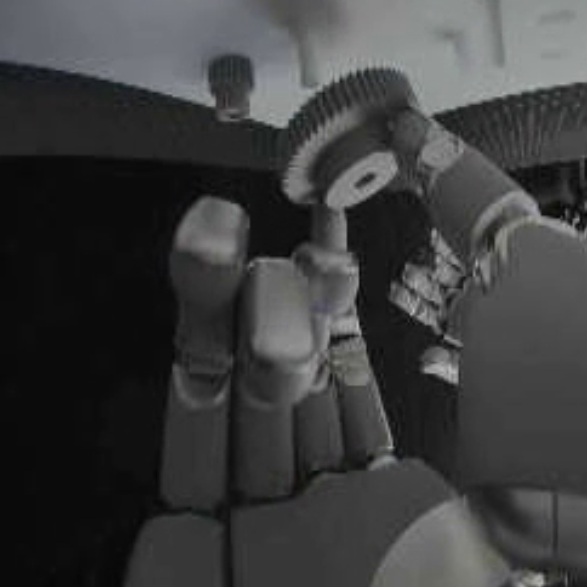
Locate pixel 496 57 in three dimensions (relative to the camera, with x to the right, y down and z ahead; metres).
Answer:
(0.105, -0.107, 0.135)

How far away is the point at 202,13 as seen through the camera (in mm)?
105

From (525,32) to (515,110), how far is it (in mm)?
148

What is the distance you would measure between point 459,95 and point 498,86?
0.029m

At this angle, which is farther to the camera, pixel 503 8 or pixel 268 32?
pixel 268 32

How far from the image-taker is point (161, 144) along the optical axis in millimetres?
231

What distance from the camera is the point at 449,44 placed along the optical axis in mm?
131

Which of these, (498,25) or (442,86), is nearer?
(498,25)

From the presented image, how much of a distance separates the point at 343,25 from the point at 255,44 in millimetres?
39

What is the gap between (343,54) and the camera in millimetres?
142

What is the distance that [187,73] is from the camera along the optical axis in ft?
0.472

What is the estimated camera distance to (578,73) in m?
0.133

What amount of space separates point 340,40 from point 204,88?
0.074 metres

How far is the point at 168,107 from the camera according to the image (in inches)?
7.04

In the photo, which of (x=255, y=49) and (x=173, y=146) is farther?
(x=173, y=146)

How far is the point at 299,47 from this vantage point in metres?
0.130

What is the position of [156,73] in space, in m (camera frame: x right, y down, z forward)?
(-0.069, -0.079, 0.138)

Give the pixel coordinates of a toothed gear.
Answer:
(345, 146)
